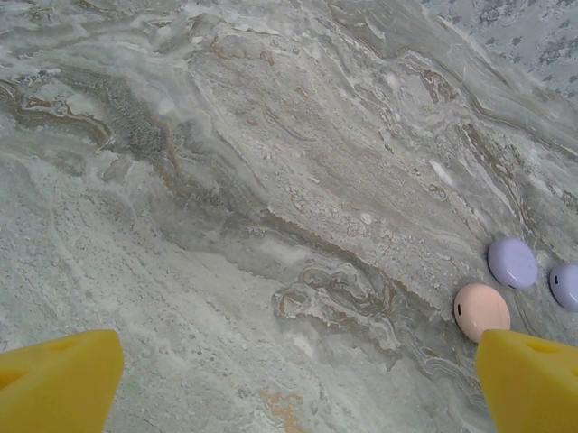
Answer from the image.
So how far away from us is pixel 484,156 in this picture? Answer in cm. -> 39.2
So how far away from us is the pink case located at 480,311 in this picture? Answer in cm. -> 28.1
So how far away from us is the tabletop located at 227,181 in this picture? Answer in cm. -> 25.7
So how far away from us is pixel 223,347 in this picture? Answer in cm. -> 21.5
So how far away from us is pixel 155,174 in this picture? Answer in cm. -> 23.8
